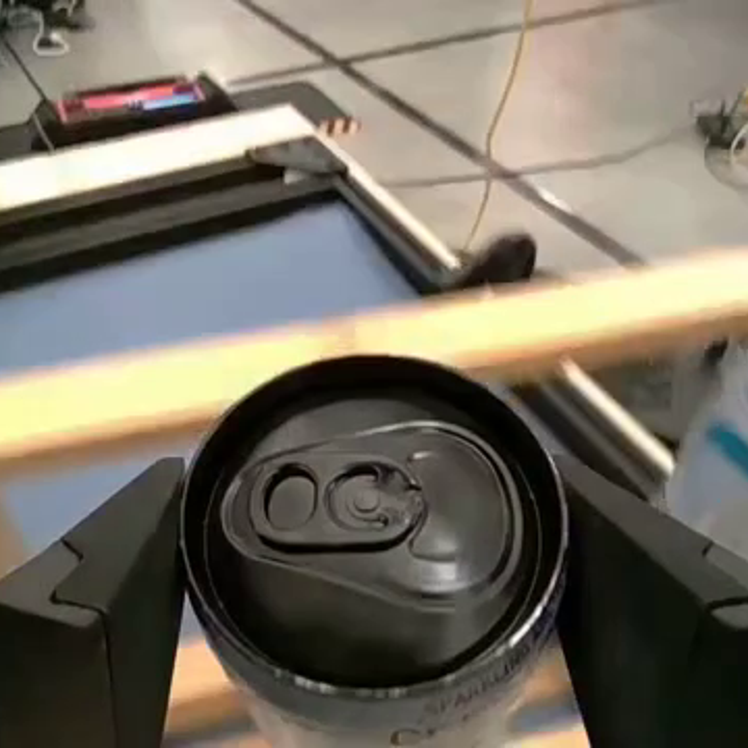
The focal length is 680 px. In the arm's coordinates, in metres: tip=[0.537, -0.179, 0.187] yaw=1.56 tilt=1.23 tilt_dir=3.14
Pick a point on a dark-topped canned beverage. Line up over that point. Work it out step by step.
Dark-topped canned beverage: at (352, 510)
Where the gripper would land: (360, 491)
Error right in the image ~ -0.003 m
Error up in the image ~ -0.015 m
Image right, in the arm's axes = (cos(yaw), sin(yaw)) = (cos(1.56), sin(1.56)) = (0.011, 1.000)
Image up, in the arm's axes = (-sin(yaw), cos(yaw)) = (-1.000, 0.011)
Move = error right * image right + error up * image up = -0.003 * (0.011, 1.000) + (-0.015) * (-1.000, 0.011) = (0.015, -0.003) m
Goal = tip + move = (0.537, -0.179) + (0.015, -0.003) = (0.552, -0.182) m
Distance to move = sqrt(0.015**2 + (-0.003)**2) = 0.015 m
Lined up before moving (within 0.02 m)? 0.015 < 0.02, so yes
